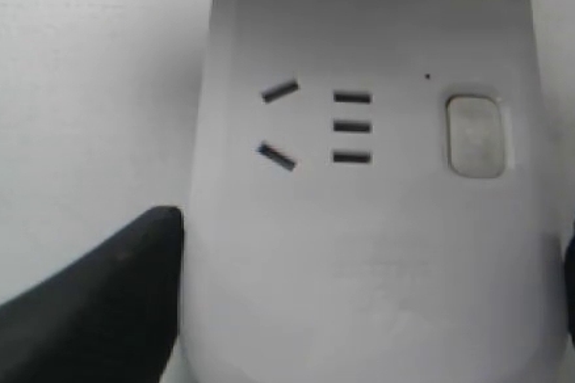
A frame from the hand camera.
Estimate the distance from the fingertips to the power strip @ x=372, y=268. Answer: The gap is 1.3 cm.
